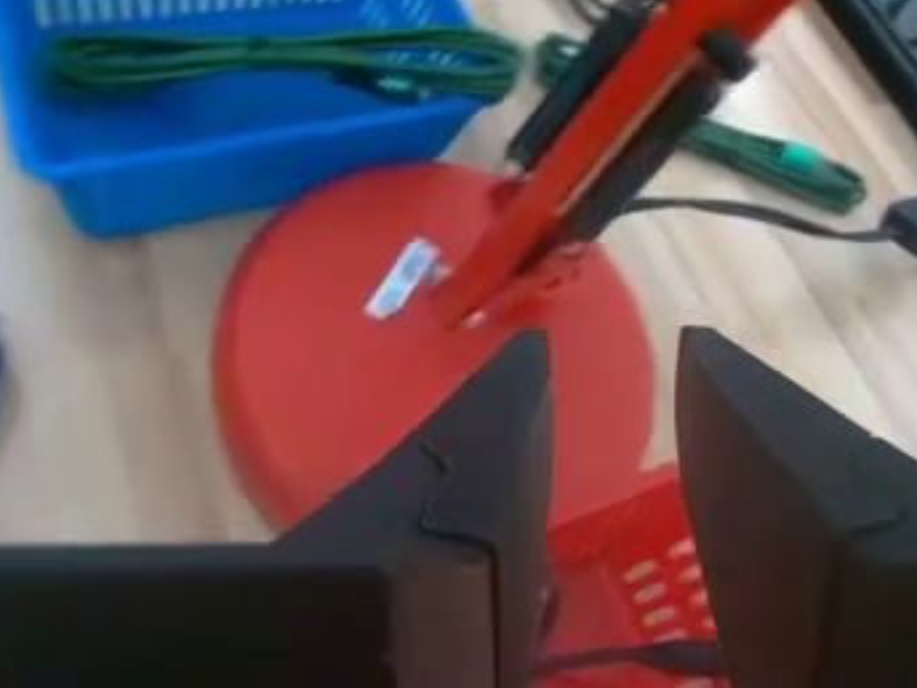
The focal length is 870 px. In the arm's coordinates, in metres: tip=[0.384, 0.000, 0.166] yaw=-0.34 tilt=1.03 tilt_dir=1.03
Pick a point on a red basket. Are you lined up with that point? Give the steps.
Red basket: at (619, 553)
Where the gripper would land if lowered straight down: (380, 641)
Error right in the image ≈ 0.071 m
Error up in the image ≈ 0.027 m
Image right, in the arm's axes = (cos(yaw), sin(yaw)) = (cos(-0.34), sin(-0.34)) = (0.943, -0.333)
Image up, in the arm's axes = (-sin(yaw), cos(yaw)) = (0.333, 0.943)
Move = error right · image right + error up · image up = 0.071 · (0.943, -0.333) + 0.027 · (0.333, 0.943) = (0.076, 0.002) m
Target = tip + move = (0.384, 0.000) + (0.076, 0.002) = (0.460, 0.002) m
Length of the move = √(0.076² + 0.002²) = 0.076 m
Lined up (within 0.02 m)? 0.076 ≥ 0.02, so no
